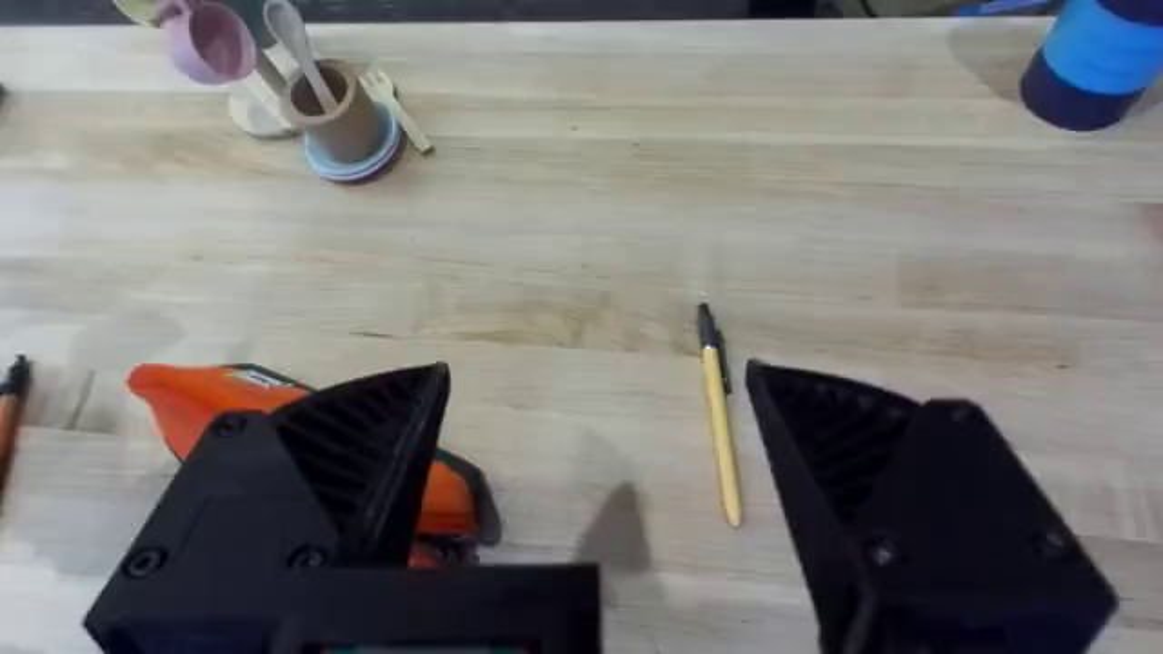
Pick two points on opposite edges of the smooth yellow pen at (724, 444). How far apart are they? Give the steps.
Physical size ≈ 14.6 cm
Edges: (707, 303), (735, 527)
Size in the image = √((735 - 707)² + (527 - 303)²) = 226 px
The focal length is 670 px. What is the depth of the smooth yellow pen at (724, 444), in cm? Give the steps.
Depth = focal length · physical size / size in the image = 670 · 14.6 / 226 = 43.3 cm
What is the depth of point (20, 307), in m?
0.532
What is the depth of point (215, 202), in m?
0.554
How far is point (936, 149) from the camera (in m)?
0.491
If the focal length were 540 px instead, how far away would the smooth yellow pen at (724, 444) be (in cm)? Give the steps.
Depth = focal length · physical size / size in the image = 540 · 14.6 / 226 = 34.9 cm
